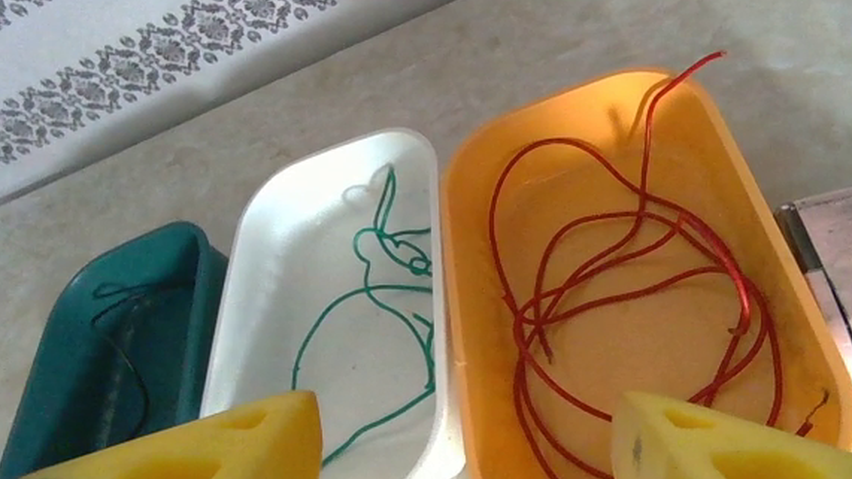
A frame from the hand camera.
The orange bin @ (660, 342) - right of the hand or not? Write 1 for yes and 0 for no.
1
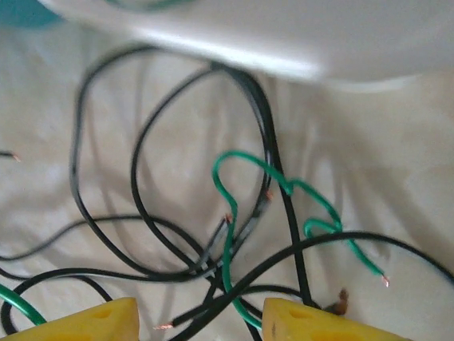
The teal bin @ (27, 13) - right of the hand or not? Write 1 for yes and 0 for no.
0
